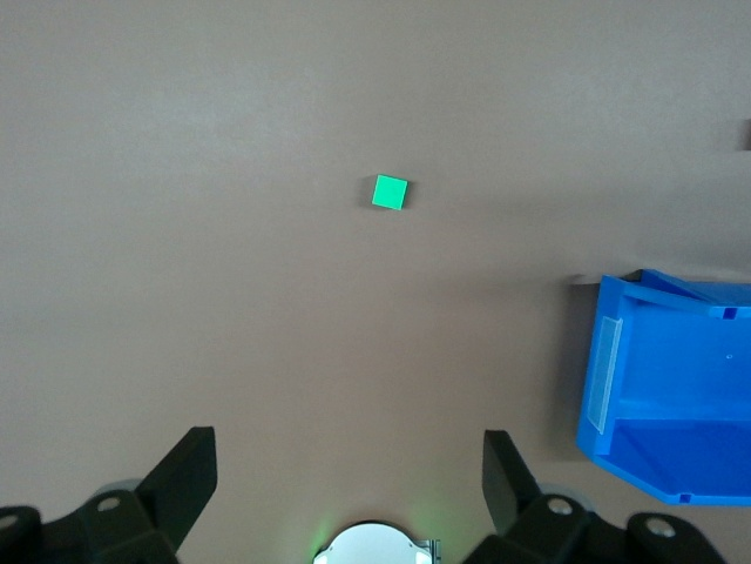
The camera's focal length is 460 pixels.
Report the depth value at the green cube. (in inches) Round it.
22 inches.
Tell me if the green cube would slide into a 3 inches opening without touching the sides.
Yes.
